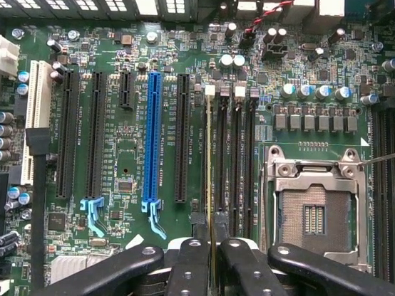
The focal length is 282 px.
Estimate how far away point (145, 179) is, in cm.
19.3
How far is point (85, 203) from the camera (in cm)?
18.6
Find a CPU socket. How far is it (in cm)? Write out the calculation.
Pixel: (316, 211)
Endpoints: (272, 211), (366, 206)
Size in pixels = √((366 − 272)² + (211 − 206)²) = 94 px
True size ≈ 6.8 cm
Depth = focal length × true size / size in pixels = 282 × 6.8 / 94 = 20.4 cm
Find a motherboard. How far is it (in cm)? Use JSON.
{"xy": [122, 168], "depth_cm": 20.2}
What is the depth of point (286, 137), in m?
0.20
